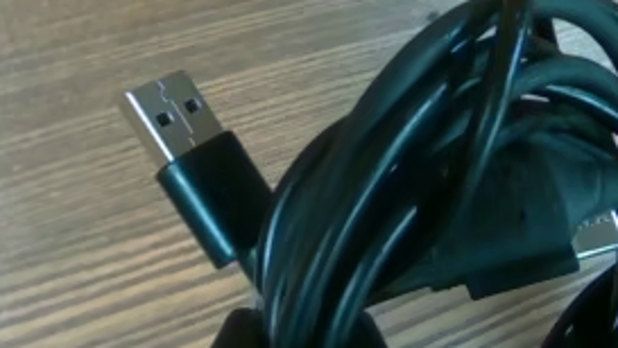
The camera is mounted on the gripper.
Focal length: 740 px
Input: Is point (322, 267) or point (265, 100) the nearer one? Return JSON.
Output: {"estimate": "point (322, 267)"}
Input: Seen from the camera, which is farther off, point (576, 157) or point (118, 340)? Return JSON.
Output: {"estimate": "point (118, 340)"}
Input: So how far away from us is point (32, 312) in this picture in cm? Return JSON.
Output: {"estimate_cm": 24.9}
Input: Is point (526, 193) or is point (309, 14) the farther one from the camera? Return JSON.
Output: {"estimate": "point (309, 14)"}
